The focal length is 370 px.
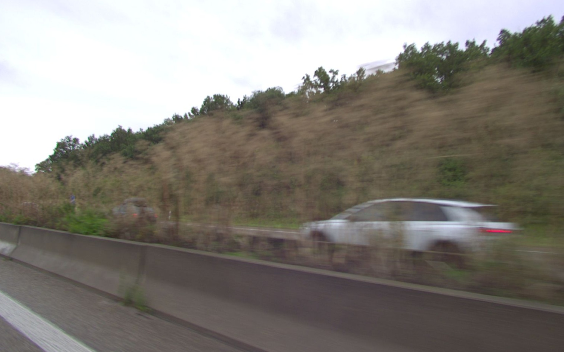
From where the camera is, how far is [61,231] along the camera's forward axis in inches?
302

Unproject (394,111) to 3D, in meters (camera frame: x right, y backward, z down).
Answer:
(1.02, -3.41, -0.57)

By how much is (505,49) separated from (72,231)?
774cm

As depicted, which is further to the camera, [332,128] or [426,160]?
[332,128]

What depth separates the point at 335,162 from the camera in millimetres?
4289

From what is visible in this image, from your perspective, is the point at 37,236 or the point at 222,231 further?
the point at 37,236

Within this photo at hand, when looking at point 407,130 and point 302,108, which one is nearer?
point 407,130

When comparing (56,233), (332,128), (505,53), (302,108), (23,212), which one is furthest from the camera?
(23,212)

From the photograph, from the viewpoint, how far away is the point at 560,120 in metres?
2.52

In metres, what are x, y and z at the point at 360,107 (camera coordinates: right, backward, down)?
(0.82, -3.93, -0.70)

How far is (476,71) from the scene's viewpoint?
3.11 m

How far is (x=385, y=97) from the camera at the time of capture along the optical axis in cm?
330

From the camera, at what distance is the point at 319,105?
3827 mm

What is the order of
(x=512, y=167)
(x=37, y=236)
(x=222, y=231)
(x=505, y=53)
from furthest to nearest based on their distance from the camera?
(x=37, y=236), (x=222, y=231), (x=512, y=167), (x=505, y=53)

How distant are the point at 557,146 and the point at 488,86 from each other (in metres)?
0.69

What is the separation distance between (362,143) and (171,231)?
4.36 metres

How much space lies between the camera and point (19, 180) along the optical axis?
38.9 feet

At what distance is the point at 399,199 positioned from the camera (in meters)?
3.58

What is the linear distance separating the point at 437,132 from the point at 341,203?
167 centimetres

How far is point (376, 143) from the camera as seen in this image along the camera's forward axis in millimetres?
3406

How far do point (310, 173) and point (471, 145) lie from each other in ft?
7.08

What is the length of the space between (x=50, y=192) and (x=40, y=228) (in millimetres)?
1580

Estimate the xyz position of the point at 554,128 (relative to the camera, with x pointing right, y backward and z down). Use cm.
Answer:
(201, -276, -34)
